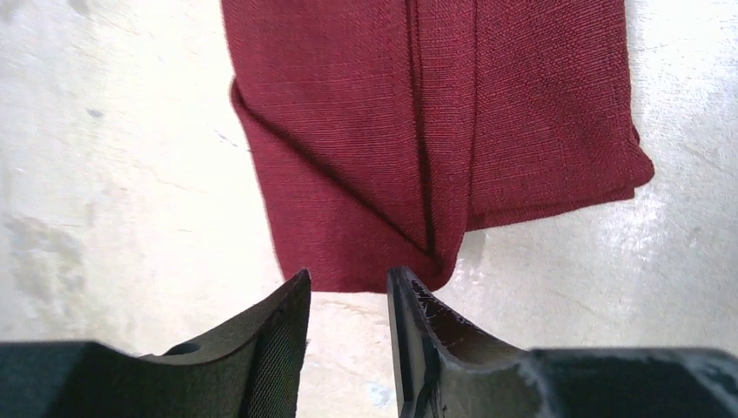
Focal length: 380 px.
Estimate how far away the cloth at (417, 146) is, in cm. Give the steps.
Real size ≈ 15.7 cm
Opposite edges: (251, 146), (639, 146)
Size in the image = 639 - 251 = 388 px
Depth = focal length · real size / size in the image = 380 · 15.7 / 388 = 15.4 cm
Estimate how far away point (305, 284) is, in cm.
12.8
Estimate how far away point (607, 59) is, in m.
0.130
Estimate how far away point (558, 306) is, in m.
0.165
